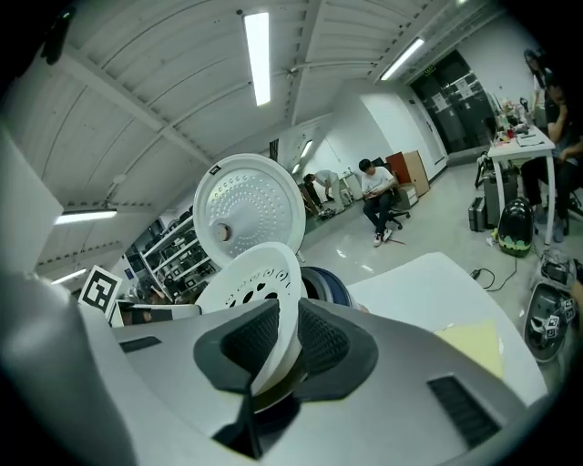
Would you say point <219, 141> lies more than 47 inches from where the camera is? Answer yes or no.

yes

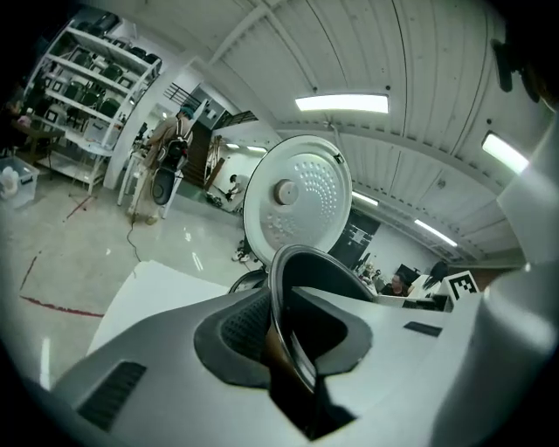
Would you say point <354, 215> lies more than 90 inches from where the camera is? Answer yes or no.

yes

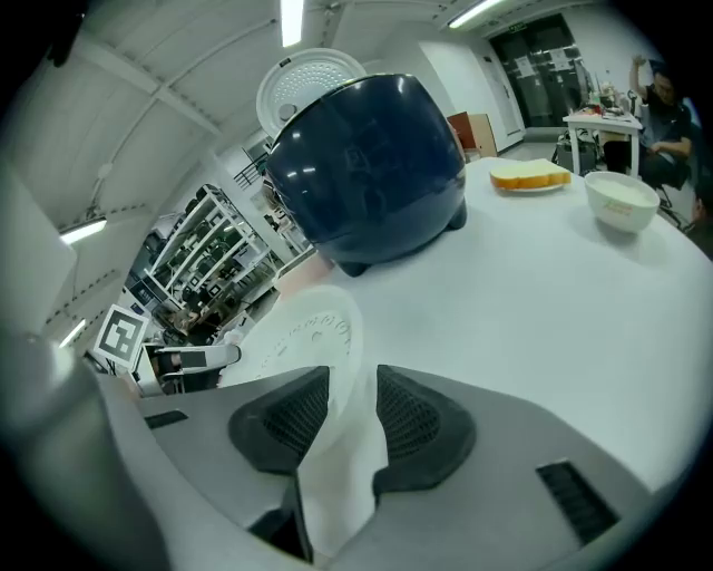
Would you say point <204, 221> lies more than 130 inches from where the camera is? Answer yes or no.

no

